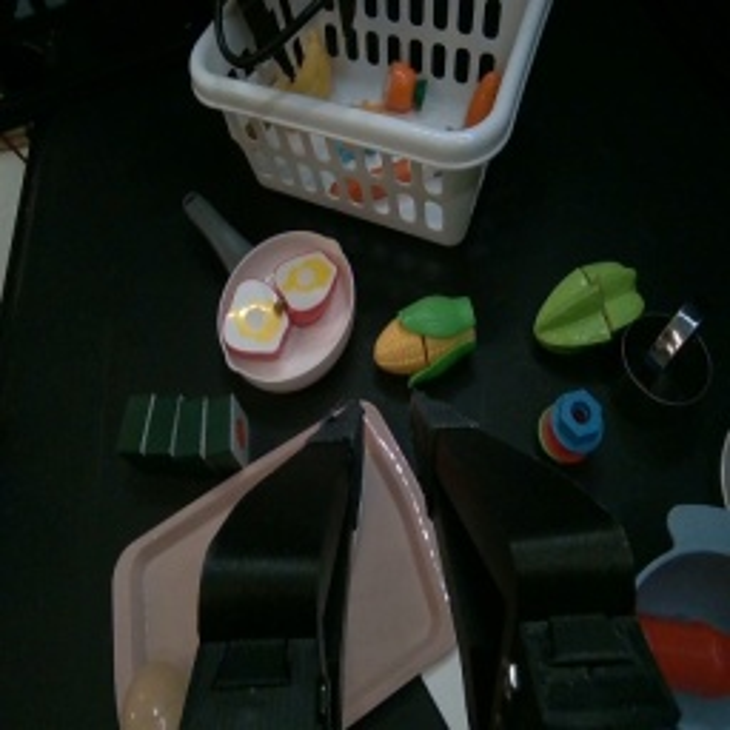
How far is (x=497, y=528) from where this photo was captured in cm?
7.7

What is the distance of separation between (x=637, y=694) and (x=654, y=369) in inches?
11.67

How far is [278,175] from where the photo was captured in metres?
0.442

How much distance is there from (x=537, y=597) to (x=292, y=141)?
15.45 inches

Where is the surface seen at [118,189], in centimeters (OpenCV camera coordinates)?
(-29.4, -15.5, 52.5)

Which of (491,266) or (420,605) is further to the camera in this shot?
(491,266)

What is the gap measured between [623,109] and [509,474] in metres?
0.468

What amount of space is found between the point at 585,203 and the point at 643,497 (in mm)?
205

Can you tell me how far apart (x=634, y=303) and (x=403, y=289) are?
0.589 feet

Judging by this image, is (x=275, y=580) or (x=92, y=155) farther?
(x=92, y=155)

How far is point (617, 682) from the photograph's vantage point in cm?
6.5

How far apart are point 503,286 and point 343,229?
0.517ft

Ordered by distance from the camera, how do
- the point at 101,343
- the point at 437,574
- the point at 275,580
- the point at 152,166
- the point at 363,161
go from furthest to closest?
1. the point at 152,166
2. the point at 101,343
3. the point at 363,161
4. the point at 437,574
5. the point at 275,580

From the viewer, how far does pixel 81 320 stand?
44.9cm

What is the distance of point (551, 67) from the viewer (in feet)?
1.599

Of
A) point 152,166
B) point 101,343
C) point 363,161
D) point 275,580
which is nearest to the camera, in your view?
point 275,580

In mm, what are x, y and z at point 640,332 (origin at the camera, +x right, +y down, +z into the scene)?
(198, -17, 323)

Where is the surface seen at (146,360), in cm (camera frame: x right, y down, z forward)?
(-20.5, -0.2, 41.4)

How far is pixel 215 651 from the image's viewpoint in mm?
70

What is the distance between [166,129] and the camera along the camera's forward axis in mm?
557

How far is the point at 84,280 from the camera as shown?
1.549ft

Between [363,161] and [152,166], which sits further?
[152,166]

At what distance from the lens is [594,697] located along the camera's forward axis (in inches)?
2.50
